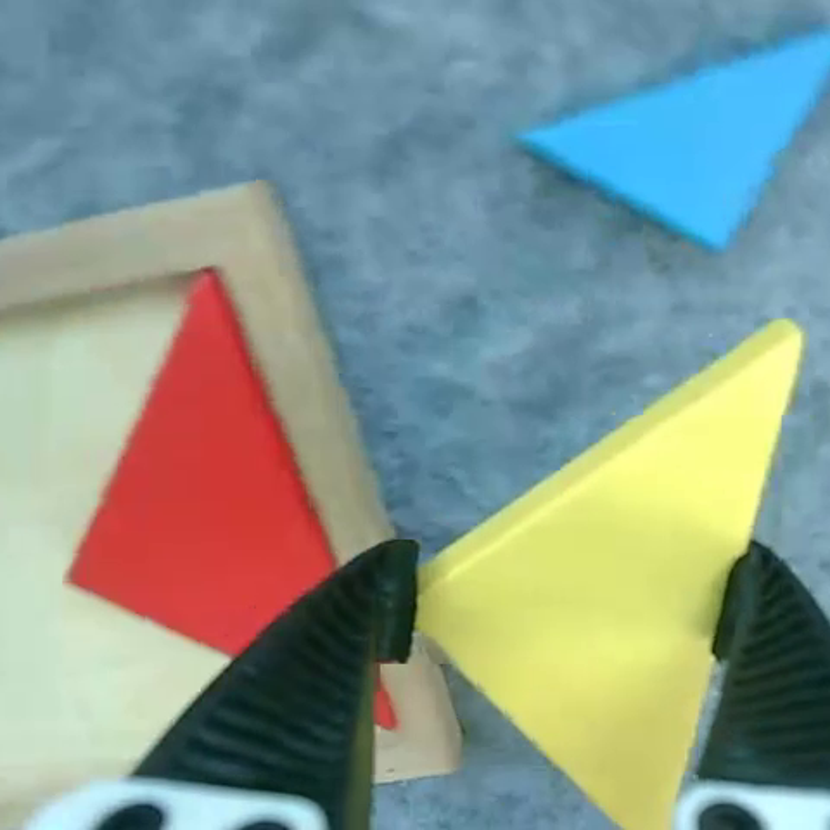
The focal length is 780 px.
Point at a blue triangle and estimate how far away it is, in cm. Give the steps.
Position in the image: (687, 147)
Endpoints: (683, 79), (735, 229)
Apparent size = sqrt((735 - 683)^2 + (229 - 79)^2) = 159 px
True size ≈ 2.2 cm
Distance = focal length * true size / apparent size = 780 * 2.2 / 159 = 10.8 cm
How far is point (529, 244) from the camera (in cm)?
12.5
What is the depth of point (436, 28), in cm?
11.2
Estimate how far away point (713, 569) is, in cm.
11.5
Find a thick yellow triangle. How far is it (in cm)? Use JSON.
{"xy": [576, 604], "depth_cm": 11.5}
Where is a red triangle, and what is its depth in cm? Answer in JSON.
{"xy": [206, 540], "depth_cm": 13.7}
